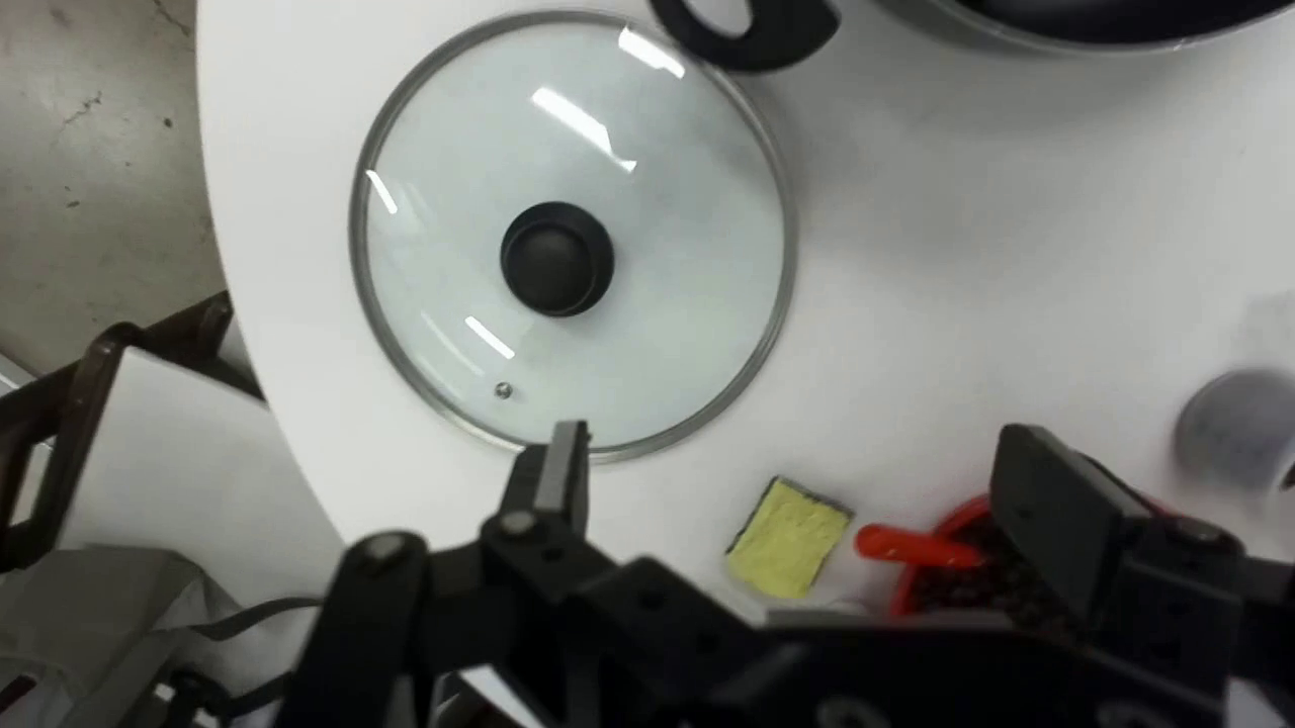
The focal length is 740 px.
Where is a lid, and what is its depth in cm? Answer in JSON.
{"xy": [573, 246], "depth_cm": 36.6}
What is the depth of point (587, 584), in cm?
9.5
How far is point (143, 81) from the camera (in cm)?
116.3
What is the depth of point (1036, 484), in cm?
14.4
